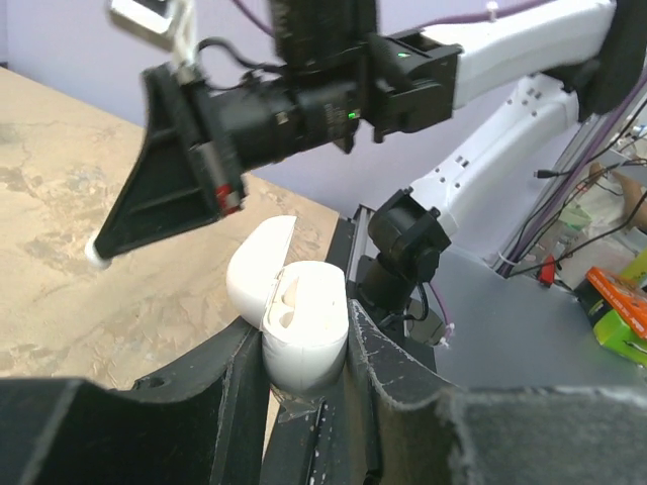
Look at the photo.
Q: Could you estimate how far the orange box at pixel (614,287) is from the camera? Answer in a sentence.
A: The camera is separated from the orange box at pixel (614,287) by 70.2 centimeters.
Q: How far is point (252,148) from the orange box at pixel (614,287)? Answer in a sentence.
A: Taking depth into account, point (252,148) and the orange box at pixel (614,287) are 72.8 centimeters apart.
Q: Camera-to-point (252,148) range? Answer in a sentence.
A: The picture puts point (252,148) at a depth of 26.4 centimeters.
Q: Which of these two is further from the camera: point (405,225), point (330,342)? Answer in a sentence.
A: Of the pair point (405,225) and point (330,342), the one farther out is point (405,225).
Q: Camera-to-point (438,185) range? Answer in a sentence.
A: The z-distance from the camera to point (438,185) is 44.1 centimeters.
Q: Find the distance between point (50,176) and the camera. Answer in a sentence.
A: The distance between the lens and point (50,176) is 49.3 centimeters.
